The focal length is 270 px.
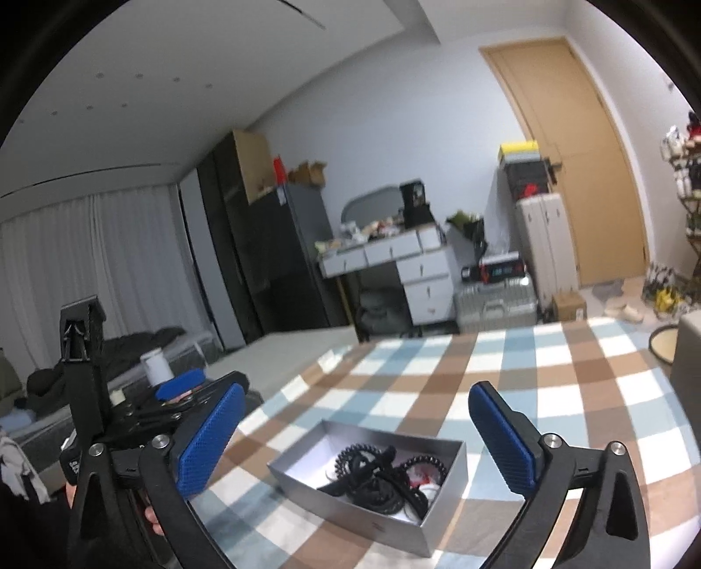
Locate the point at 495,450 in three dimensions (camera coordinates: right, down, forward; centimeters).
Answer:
(5.0, 5.3, 7.9)

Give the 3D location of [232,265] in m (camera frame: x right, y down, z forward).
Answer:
(-1.344, -0.416, 2.653)

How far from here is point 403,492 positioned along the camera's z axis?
0.662ft

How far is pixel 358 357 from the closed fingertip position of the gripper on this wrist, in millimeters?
537

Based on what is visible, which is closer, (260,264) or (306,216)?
(306,216)

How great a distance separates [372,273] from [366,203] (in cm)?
61.6

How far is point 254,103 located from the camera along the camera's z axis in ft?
6.555

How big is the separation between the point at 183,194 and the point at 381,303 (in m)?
2.843

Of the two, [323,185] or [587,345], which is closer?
[587,345]

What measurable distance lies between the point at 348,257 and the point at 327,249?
0.929ft

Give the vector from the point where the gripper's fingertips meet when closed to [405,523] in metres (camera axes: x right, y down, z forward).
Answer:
(0.032, 0.118, 0.012)

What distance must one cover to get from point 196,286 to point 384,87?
3.080 meters

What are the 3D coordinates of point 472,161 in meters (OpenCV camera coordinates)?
(0.876, -1.090, 1.731)

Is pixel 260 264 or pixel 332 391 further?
pixel 260 264

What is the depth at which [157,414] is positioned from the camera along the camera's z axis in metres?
0.126

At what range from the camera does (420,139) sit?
6.074ft

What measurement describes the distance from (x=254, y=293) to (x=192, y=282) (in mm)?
1144

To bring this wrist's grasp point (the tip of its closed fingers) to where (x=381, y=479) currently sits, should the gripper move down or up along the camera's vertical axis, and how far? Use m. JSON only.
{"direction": "down", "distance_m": 0.126}

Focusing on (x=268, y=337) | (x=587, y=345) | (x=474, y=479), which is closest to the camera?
(x=474, y=479)

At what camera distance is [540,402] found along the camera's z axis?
282 mm

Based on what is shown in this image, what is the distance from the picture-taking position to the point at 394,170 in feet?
6.675

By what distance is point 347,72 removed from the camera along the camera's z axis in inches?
74.05

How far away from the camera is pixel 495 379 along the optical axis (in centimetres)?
37.9

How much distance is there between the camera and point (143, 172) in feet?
6.983

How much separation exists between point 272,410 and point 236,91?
2611mm

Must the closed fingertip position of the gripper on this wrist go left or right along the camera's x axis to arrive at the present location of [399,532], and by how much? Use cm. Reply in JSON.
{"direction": "right", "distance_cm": 3.0}

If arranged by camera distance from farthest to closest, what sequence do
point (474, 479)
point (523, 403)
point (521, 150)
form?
point (521, 150) → point (523, 403) → point (474, 479)
